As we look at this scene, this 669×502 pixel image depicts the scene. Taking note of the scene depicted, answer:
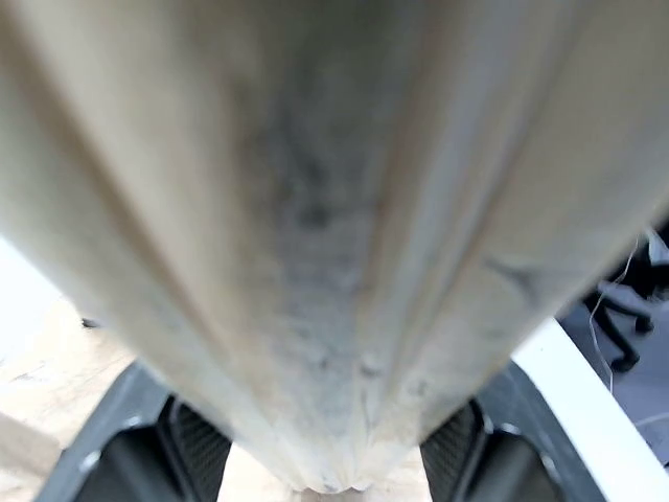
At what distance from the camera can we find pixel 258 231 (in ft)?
0.16

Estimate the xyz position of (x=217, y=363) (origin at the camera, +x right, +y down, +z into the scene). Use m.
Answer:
(-0.022, 0.018, 0.059)

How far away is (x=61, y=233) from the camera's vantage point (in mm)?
50

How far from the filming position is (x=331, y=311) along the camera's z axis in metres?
0.05

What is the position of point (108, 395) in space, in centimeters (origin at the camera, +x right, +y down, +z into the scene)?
(-3.9, 2.2, 5.4)

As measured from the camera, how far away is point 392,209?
47 mm

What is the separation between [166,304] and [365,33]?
50 millimetres

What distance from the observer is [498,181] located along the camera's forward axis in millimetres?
46

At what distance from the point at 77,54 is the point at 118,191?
0.79 inches

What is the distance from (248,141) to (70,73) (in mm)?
29

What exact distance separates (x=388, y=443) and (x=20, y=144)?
0.09m

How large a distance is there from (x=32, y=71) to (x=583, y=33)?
0.258 feet

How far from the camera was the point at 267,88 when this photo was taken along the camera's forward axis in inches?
1.70

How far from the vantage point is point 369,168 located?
45 mm

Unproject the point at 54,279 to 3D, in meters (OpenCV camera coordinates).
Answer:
(-0.049, 0.002, 0.055)

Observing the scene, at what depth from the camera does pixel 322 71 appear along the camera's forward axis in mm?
42

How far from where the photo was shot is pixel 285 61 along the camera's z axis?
0.04 m
